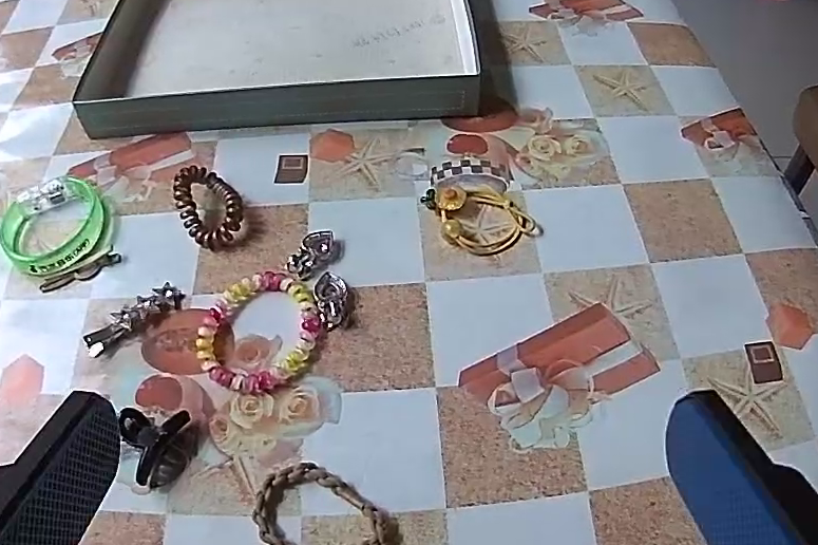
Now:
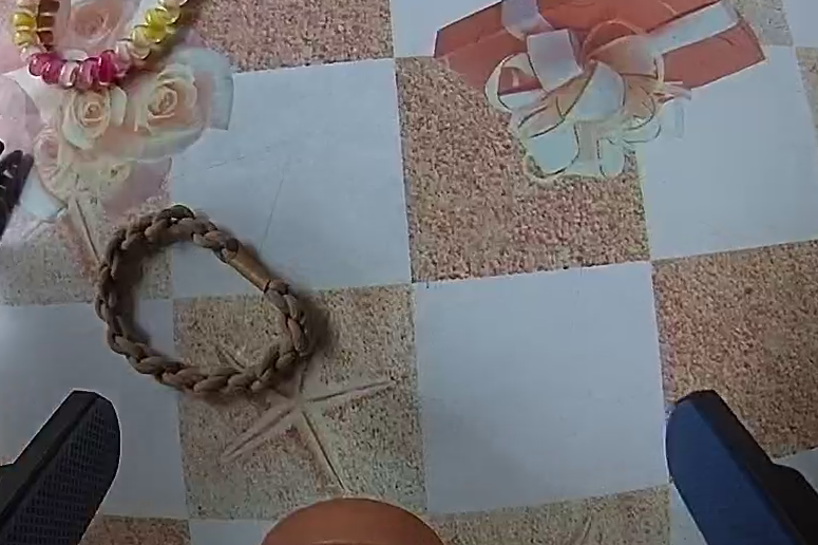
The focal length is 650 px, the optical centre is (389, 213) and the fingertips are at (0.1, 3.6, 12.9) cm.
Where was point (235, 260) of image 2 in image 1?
[343, 493]
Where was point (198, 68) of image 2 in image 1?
[319, 388]
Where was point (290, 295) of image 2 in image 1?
[377, 512]
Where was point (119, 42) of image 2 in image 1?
[271, 368]
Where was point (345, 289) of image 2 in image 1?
[408, 512]
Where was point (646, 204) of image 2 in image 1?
[583, 460]
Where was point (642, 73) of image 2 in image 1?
[580, 388]
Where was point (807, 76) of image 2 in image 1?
[690, 375]
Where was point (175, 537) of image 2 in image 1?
out of view
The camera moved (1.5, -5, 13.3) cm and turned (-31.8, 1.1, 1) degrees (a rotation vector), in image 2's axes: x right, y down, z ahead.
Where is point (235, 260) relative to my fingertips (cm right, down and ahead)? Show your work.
In image 1: (343, 493)
Lens distortion: too large to triangulate
Depth ≈ 16.8 cm
Right of the camera = (x - centre x) * depth / focal length = (235 - 389) * 16.8 / 650 = -4.0 cm
Down from the camera = (y - centre y) * depth / focal length = (260 - 213) * 16.8 / 650 = 1.2 cm
Offset = (right, down, depth) - fingertips = (-4.0, 1.2, 16.8) - (0.1, 3.6, 12.9) = (-4.1, -2.4, 3.9) cm
If I closed now, would that point be between the fingertips? no
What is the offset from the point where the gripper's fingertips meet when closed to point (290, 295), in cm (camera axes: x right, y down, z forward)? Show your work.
In image 1: (377, 512)
Lens distortion: too large to triangulate
Depth ≈ 16.5 cm
Right of the camera = (x - centre x) * depth / focal length = (290 - 389) * 16.5 / 650 = -2.5 cm
Down from the camera = (y - centre y) * depth / focal length = (295 - 213) * 16.5 / 650 = 2.1 cm
Offset = (right, down, depth) - fingertips = (-2.5, 2.1, 16.5) - (0.1, 3.6, 12.9) = (-2.6, -1.5, 3.6) cm
If I closed now, would that point be between the fingertips? no
